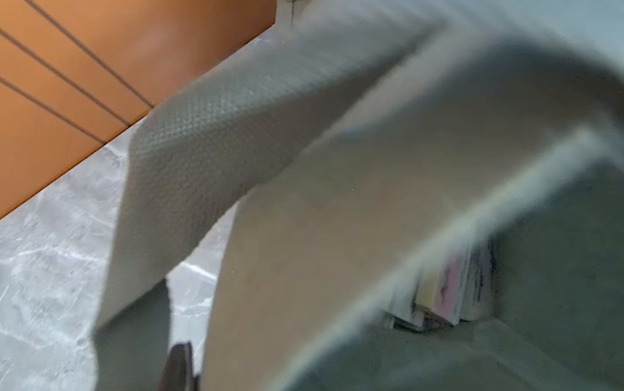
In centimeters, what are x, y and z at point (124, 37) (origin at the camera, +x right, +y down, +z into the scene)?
(-17.0, -13.4, 35.2)

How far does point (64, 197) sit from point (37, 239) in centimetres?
5.5

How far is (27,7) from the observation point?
0.276 metres

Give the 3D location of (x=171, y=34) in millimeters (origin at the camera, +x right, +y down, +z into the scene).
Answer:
(-134, -145, 382)

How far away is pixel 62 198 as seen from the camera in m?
0.455

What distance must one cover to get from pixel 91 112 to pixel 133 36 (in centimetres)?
10.1

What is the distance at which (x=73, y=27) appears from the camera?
313mm

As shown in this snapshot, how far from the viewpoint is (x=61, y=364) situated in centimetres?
41.1

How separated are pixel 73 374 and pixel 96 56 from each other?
0.292m

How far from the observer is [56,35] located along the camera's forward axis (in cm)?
30.9

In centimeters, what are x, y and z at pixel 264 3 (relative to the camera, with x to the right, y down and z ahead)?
(-4.8, -18.3, 41.9)

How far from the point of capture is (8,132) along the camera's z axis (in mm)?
364

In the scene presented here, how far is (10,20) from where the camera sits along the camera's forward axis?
27.6 cm

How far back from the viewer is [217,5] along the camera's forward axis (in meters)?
0.386

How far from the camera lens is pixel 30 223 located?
0.456 m
